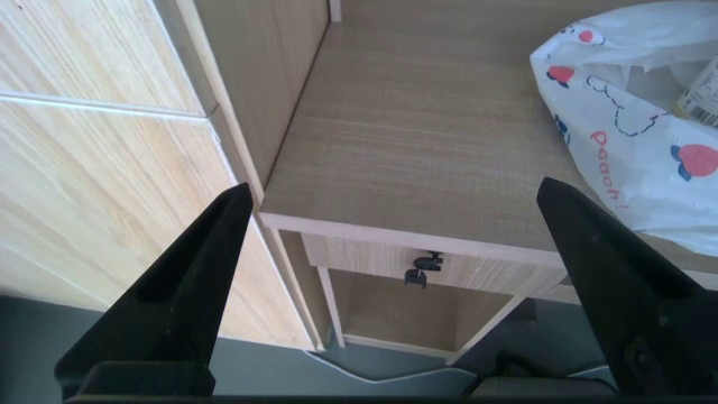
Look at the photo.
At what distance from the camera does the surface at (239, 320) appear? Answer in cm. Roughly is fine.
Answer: It's 75 cm away.
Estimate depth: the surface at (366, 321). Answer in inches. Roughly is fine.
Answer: Roughly 35 in.
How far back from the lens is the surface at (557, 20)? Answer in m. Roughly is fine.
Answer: I'd estimate 0.55 m.
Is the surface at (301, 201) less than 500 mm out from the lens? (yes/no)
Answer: yes
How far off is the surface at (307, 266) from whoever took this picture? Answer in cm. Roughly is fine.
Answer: Close to 59 cm.
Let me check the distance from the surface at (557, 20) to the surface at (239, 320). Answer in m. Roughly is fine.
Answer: About 0.77 m apart.
